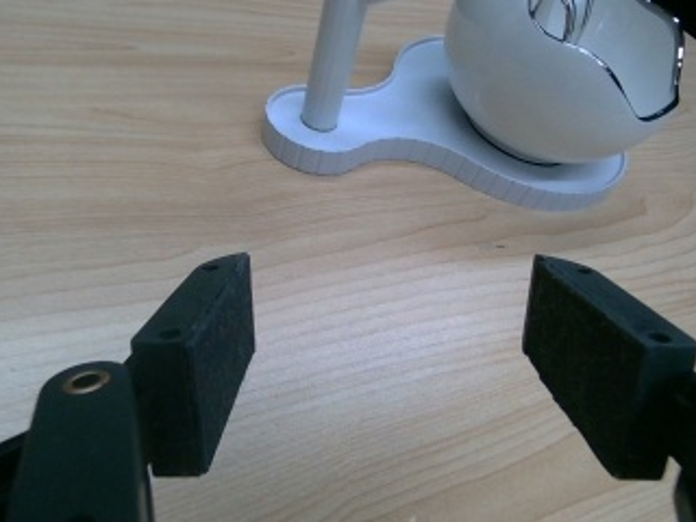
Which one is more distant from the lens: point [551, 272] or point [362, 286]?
Point [362, 286].
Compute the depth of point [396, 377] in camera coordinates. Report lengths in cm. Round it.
Approx. 19 cm.
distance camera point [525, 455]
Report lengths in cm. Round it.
Approx. 18 cm.
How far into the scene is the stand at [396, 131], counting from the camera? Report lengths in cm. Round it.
Approx. 27 cm.
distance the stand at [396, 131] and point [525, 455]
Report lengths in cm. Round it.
Approx. 18 cm.
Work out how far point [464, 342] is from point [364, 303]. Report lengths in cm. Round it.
Approx. 5 cm.
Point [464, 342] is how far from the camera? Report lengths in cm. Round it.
Approx. 21 cm.
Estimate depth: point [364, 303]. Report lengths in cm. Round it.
Approx. 21 cm.
